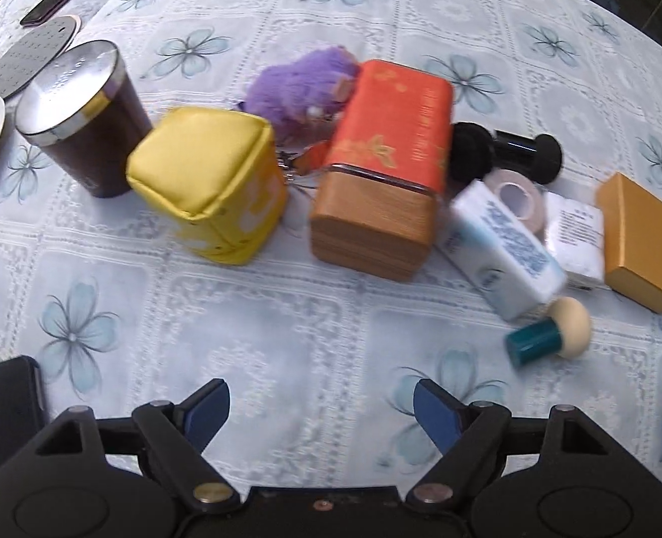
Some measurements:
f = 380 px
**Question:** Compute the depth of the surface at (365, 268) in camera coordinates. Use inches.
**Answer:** 8.8 inches

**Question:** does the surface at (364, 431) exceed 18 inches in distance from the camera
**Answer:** no

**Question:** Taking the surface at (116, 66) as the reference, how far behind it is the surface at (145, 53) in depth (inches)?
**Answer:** 5.0 inches

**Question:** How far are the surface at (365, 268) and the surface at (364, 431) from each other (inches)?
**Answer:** 3.8 inches

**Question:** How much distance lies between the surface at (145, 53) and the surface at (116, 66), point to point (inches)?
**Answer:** 6.8 inches

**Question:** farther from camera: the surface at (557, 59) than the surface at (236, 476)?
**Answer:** yes

